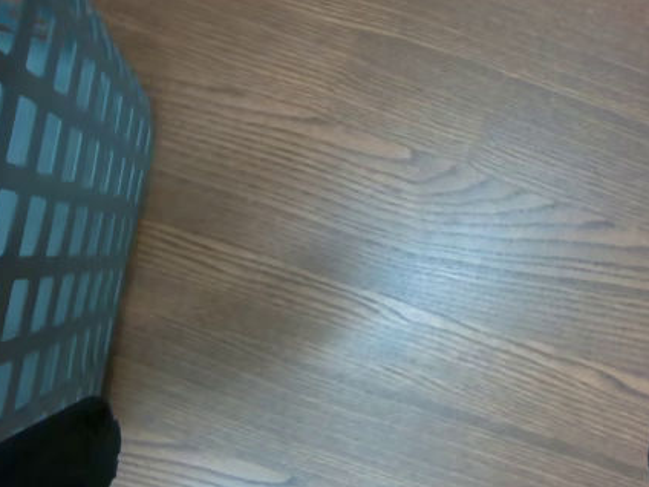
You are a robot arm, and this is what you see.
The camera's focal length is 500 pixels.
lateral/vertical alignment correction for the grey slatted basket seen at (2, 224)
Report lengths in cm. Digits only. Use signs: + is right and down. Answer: -13.1, -0.1
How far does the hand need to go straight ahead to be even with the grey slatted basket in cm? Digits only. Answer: 9.5
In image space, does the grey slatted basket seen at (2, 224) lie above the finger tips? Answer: yes
